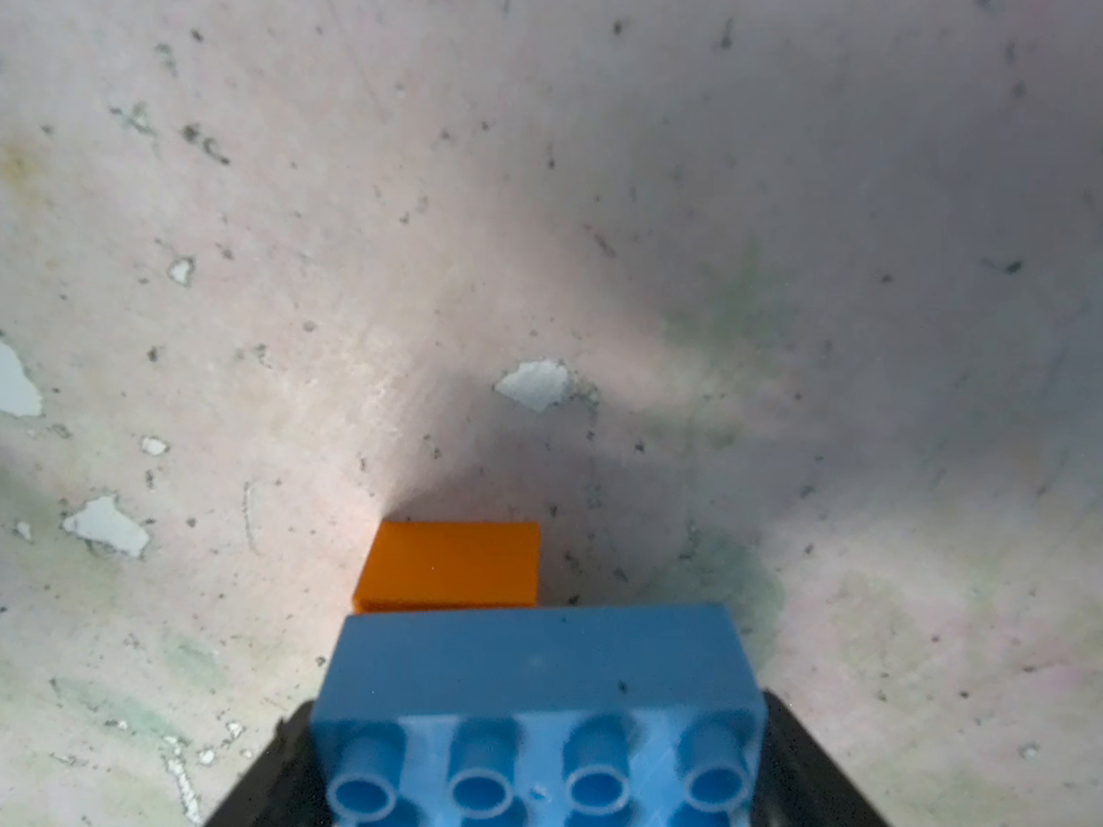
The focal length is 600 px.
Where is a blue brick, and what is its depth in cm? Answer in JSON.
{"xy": [524, 735], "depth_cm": 7.8}
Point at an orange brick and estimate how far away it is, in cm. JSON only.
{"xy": [435, 566], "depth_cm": 10.9}
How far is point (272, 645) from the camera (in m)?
0.139
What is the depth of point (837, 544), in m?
0.116
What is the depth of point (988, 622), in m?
0.123
